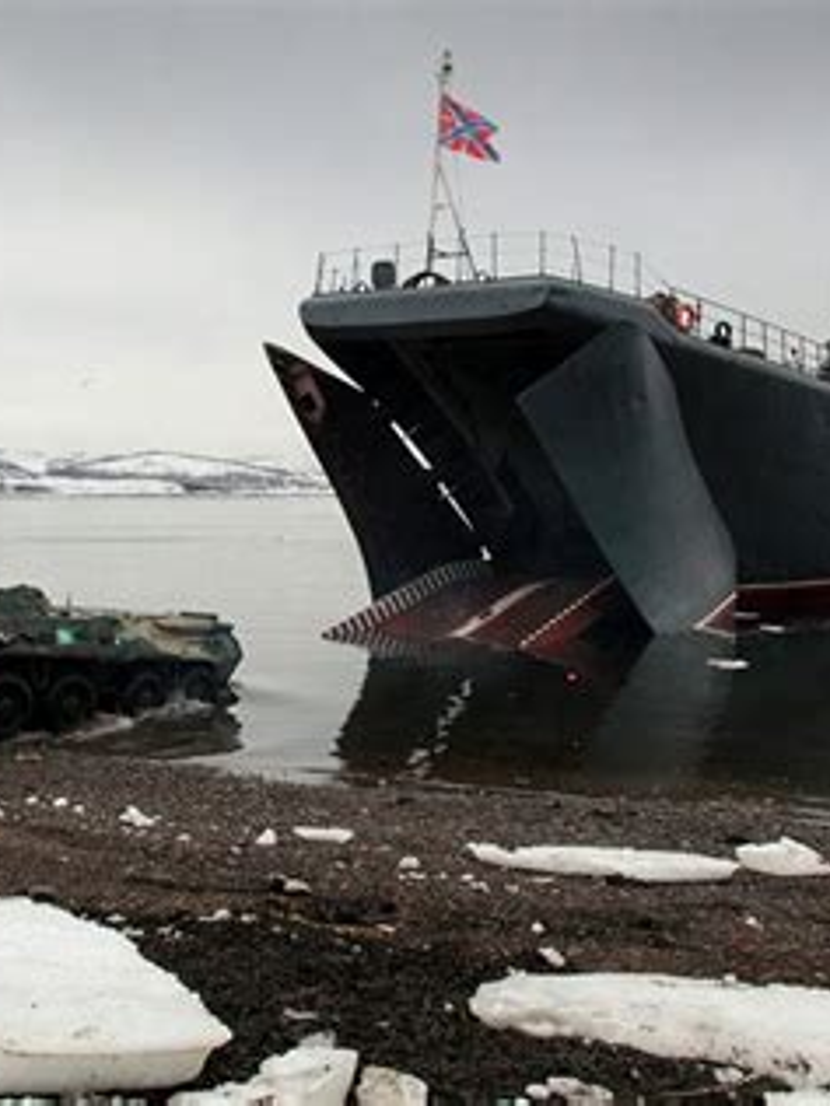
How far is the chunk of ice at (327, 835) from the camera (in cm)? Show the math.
Edge pixels: (292, 833), (355, 835)
True span ≈ 36.0 cm
Span in the image = √((355 − 292)² + (835 − 833)²) = 63 px
Focal length ≈ 1410 px
Distance = focal length × true span ÷ span in the image = 1410 × 36.0 ÷ 63 = 805.7 cm
